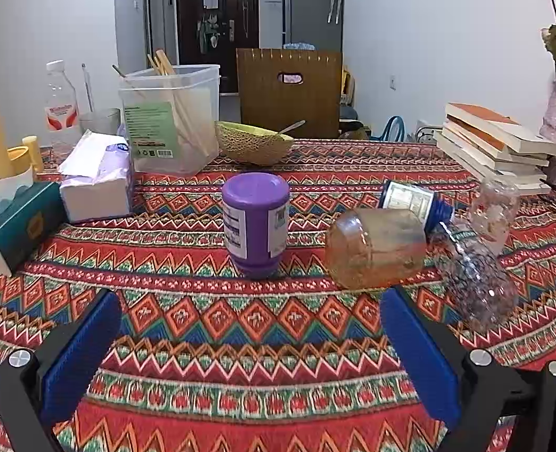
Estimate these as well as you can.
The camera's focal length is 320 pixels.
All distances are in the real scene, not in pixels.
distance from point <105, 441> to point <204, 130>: 0.48m.
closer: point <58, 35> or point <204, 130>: Point <204, 130>.
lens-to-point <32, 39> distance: 1.84m.
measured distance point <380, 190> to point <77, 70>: 2.73m.
